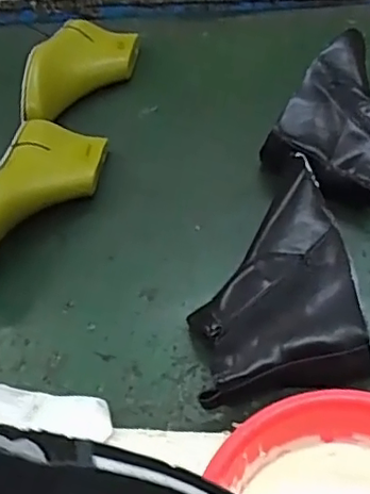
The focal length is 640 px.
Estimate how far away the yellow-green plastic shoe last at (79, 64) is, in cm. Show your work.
Opposite edges: (20, 101), (138, 36)
Physical size ≈ 18.3 cm
Apparent size = √((138 - 20)² + (101 - 36)²) = 135 px
Depth = focal length · physical size / apparent size = 640 · 18.3 / 135 = 86.8 cm
